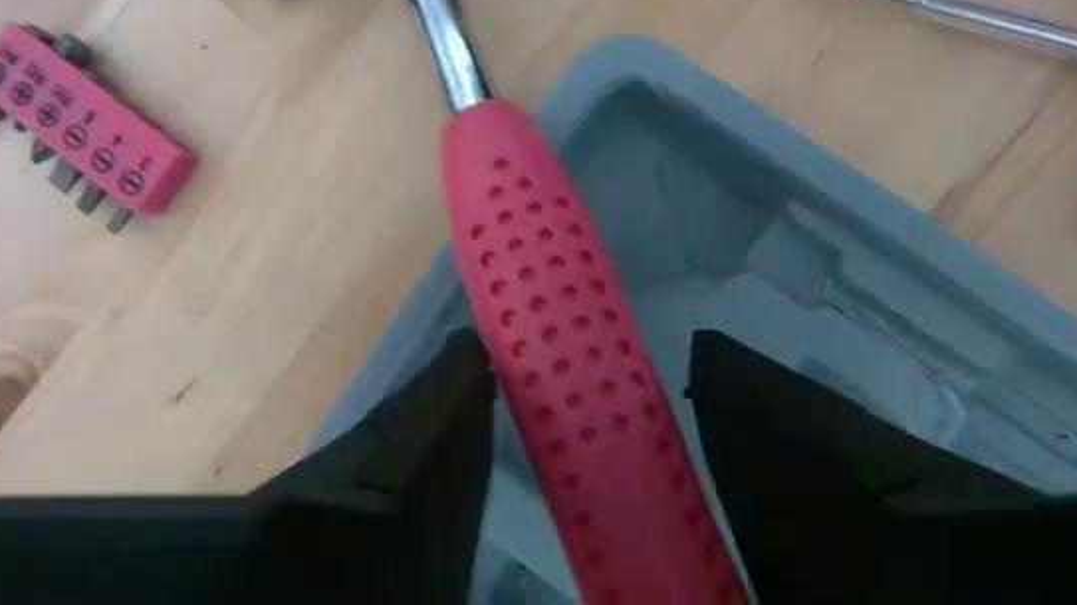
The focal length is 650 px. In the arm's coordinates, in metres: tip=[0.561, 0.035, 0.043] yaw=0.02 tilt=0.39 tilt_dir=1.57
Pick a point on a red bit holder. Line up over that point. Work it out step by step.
Red bit holder: at (82, 118)
Spot straight below the gripper: (590, 366)
Error right in the picture ≈ -0.109 m
Error up in the picture ≈ 0.051 m
Picture right, in the arm's axes = (cos(yaw), sin(yaw)) = (cos(0.02), sin(0.02)) = (1.000, 0.020)
Picture up, in the arm's axes = (-sin(yaw), cos(yaw)) = (-0.020, 1.000)
Move = error right · picture right + error up · picture up = -0.109 · (1.000, 0.020) + 0.051 · (-0.020, 1.000) = (-0.110, 0.049) m
Target = tip + move = (0.561, 0.035) + (-0.110, 0.049) = (0.451, 0.084) m
Length of the move = √((-0.110)² + 0.049²) = 0.120 m
Lined up to begin with (within 0.02 m)? 0.120 ≥ 0.02, so no
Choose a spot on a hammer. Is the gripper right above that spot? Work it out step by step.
Hammer: at (532, 296)
Spot straight below the gripper: (590, 366)
Error right in the picture ≈ -0.010 m
Error up in the picture ≈ 0.012 m
Picture right, in the arm's axes = (cos(yaw), sin(yaw)) = (cos(0.02), sin(0.02)) = (1.000, 0.020)
Picture up, in the arm's axes = (-sin(yaw), cos(yaw)) = (-0.020, 1.000)
Move = error right · picture right + error up · picture up = -0.010 · (1.000, 0.020) + 0.012 · (-0.020, 1.000) = (-0.010, 0.012) m
Target = tip + move = (0.561, 0.035) + (-0.010, 0.012) = (0.551, 0.047) m
Length of the move = √((-0.010)² + 0.012²) = 0.016 m
Lined up (within 0.02 m)? 0.016 < 0.02, so yes
